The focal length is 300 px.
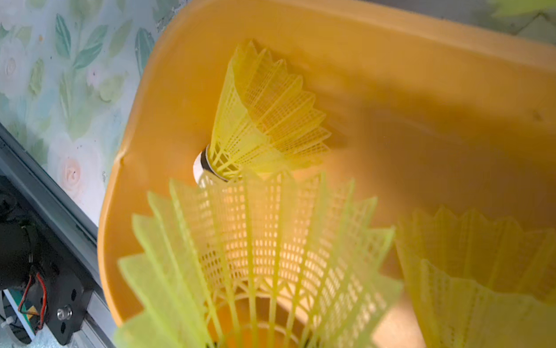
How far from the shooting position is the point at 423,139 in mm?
152

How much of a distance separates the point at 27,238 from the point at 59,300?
0.218 feet

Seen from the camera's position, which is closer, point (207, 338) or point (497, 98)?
point (207, 338)

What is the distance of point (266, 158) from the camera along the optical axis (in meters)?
0.150

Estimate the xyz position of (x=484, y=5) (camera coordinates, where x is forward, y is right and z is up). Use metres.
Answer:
(0.147, 0.092, 0.071)

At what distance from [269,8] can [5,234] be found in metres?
0.309

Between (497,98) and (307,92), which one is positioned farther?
(307,92)

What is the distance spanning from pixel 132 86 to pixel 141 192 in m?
0.120

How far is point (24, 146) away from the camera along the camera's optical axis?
307mm

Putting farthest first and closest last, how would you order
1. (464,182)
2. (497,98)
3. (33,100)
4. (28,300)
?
(33,100) > (28,300) > (464,182) > (497,98)

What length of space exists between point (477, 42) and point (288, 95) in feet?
0.272

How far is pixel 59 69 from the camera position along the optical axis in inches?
11.12

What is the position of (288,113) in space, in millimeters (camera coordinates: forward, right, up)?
(157, 5, 29)

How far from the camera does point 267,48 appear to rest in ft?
0.485

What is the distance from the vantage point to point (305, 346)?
8.9 centimetres

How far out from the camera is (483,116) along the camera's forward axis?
0.124 meters

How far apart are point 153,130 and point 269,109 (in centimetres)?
6.1

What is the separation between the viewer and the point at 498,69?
95 mm

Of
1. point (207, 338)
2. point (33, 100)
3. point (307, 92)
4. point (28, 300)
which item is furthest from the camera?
point (33, 100)

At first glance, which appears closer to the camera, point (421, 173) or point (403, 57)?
point (403, 57)

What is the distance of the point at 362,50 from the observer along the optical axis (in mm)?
118

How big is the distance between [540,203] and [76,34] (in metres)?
0.360

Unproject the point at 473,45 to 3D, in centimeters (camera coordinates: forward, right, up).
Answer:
(9.2, 5.5, 3.4)
